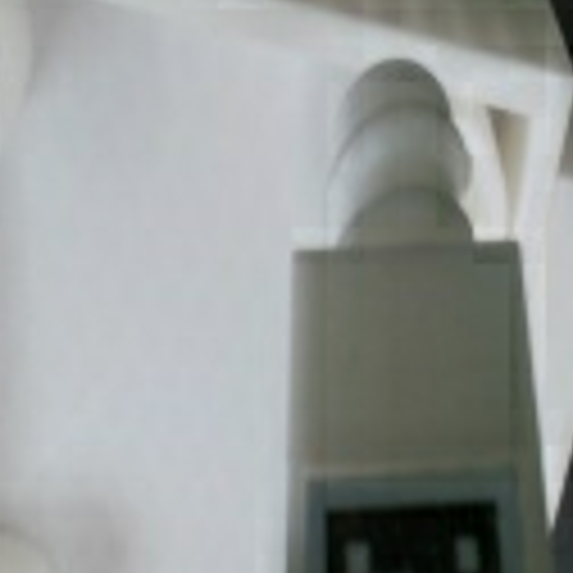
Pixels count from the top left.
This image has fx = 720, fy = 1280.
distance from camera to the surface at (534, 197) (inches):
6
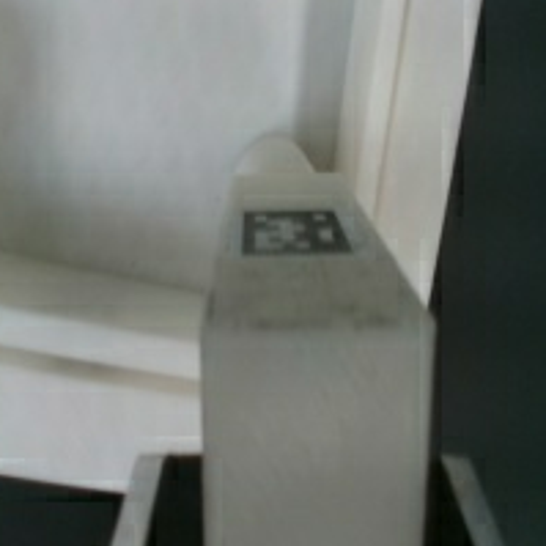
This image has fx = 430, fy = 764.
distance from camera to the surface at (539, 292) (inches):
7
